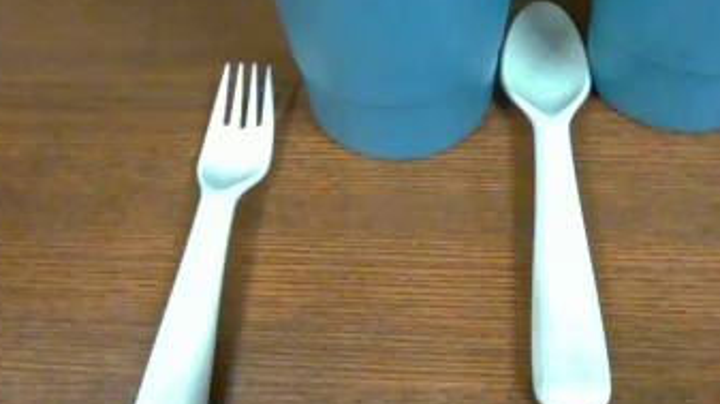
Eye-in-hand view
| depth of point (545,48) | 26 centimeters |
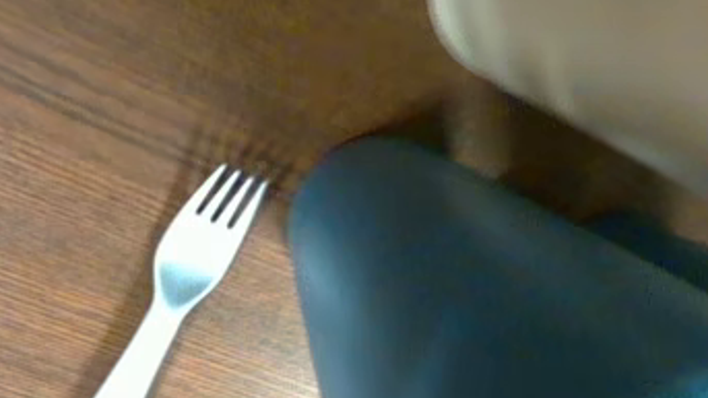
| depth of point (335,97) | 24 centimeters |
